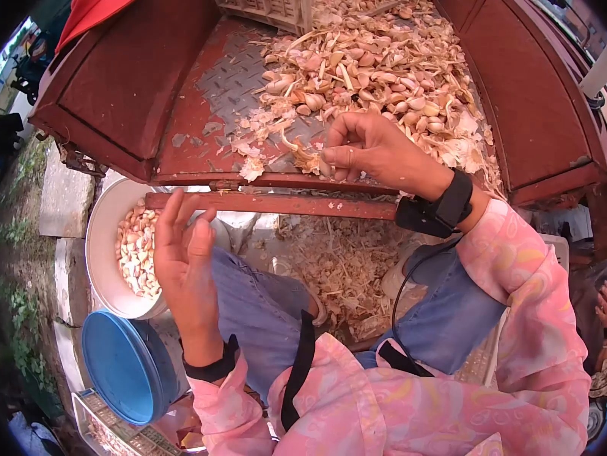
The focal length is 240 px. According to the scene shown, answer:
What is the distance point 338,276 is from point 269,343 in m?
0.34

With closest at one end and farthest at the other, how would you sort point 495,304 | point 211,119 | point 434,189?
point 434,189 < point 495,304 < point 211,119

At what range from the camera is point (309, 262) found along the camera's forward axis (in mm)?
688

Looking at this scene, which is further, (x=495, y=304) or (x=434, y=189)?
(x=495, y=304)

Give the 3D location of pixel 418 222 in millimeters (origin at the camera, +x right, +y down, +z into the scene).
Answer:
(125, -6, 233)

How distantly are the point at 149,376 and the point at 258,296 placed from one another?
332mm

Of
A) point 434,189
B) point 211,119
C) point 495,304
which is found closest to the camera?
point 434,189

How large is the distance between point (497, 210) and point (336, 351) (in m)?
0.34

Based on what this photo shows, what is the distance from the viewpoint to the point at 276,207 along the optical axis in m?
0.31

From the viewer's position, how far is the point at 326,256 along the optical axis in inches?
25.86

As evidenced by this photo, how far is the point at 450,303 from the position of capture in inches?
10.86

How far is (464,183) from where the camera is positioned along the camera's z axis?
174 millimetres

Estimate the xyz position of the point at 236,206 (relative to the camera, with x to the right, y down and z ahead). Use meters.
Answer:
(-0.090, -0.029, 0.307)

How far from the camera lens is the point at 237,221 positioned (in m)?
0.77

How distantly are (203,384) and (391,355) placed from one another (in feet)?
0.91

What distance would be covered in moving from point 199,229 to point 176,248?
3.6 centimetres

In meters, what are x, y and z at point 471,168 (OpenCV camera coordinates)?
(0.265, -0.096, 0.293)

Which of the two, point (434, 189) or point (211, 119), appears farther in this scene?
point (211, 119)

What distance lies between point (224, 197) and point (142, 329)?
400 millimetres

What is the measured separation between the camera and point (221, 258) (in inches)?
14.17

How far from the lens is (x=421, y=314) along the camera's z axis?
329 millimetres

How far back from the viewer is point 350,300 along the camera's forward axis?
0.65m
